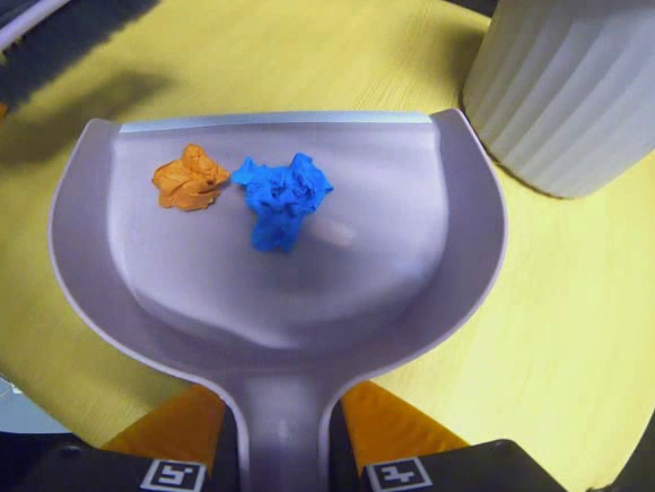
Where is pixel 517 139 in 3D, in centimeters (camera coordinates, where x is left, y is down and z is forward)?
(-14.3, -8.4, 23.0)

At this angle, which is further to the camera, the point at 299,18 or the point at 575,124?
the point at 299,18

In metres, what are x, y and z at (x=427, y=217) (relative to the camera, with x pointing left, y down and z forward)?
(-0.053, -0.016, 0.185)

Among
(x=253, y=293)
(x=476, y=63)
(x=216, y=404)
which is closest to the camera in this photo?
(x=216, y=404)

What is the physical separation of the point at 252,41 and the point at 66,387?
1.250 ft

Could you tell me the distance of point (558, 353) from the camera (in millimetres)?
205

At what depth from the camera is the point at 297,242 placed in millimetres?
181

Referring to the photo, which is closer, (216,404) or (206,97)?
(216,404)

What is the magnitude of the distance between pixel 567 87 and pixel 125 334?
27.2 cm

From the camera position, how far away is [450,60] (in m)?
0.319

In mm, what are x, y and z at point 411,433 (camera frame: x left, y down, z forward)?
(-28, 66, 96)

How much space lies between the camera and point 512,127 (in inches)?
8.97

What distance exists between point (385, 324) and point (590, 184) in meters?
0.211

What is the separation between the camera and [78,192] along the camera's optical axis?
14.7cm

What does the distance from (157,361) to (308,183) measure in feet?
0.389

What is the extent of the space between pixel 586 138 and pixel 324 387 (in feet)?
0.743

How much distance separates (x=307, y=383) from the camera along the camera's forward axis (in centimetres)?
12.2

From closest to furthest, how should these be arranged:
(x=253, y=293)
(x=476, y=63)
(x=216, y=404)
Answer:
(x=216, y=404) → (x=253, y=293) → (x=476, y=63)

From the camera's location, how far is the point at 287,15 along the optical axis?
0.334 meters

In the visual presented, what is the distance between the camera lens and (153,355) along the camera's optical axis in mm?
121

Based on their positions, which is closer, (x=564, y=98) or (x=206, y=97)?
(x=564, y=98)

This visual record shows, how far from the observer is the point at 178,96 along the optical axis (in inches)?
10.55

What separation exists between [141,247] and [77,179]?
0.174 feet
